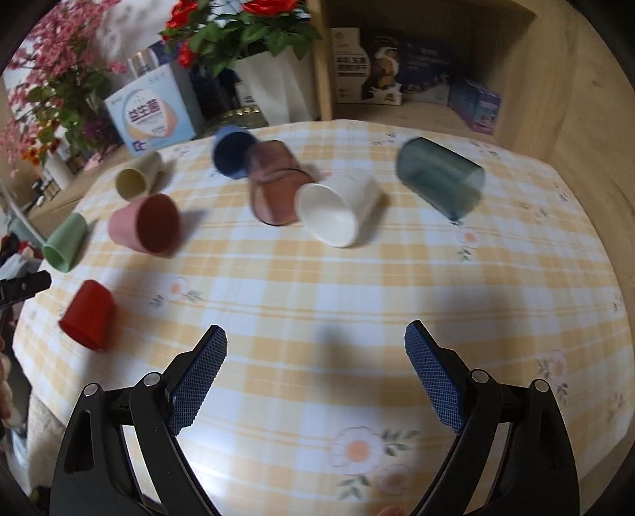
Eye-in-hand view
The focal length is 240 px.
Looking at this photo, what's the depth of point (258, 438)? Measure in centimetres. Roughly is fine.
roughly 15cm

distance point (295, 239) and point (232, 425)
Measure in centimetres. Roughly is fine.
roughly 19cm

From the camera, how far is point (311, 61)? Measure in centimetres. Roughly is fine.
roughly 35cm

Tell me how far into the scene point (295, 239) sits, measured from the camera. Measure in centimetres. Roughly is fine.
roughly 26cm

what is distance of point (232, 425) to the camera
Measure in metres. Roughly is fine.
roughly 0.15m

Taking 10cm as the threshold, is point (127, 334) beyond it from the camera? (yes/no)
yes

